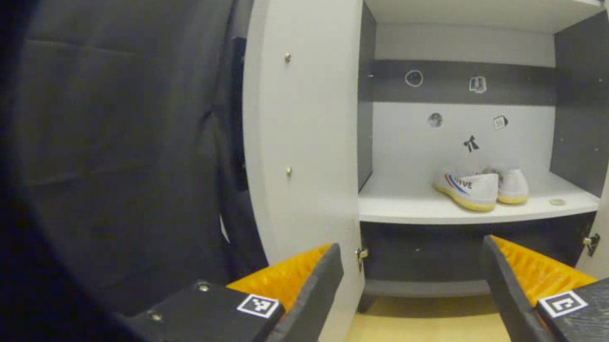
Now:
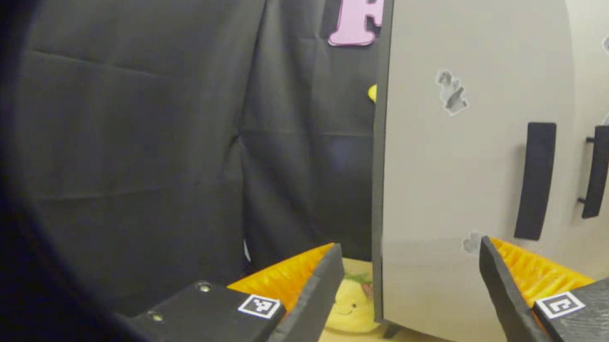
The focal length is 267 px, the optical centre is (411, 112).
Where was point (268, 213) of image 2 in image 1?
[242, 190]
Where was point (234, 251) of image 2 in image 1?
[211, 228]
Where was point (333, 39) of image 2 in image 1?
hidden
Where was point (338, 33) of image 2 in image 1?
hidden
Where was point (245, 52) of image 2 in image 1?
[218, 30]
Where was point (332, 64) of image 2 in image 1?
hidden
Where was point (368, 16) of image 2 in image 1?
out of view
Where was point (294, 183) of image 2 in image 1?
hidden
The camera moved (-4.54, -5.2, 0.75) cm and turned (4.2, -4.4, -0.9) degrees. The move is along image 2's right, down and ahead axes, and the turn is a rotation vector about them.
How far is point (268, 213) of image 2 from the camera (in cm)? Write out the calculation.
Match in image 1: (242, 190)
Lens distortion: too large to triangulate
Depth ≈ 91.4 cm
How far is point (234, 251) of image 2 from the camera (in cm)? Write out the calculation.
Match in image 1: (211, 228)
Lens distortion: too large to triangulate
Depth ≈ 76.6 cm
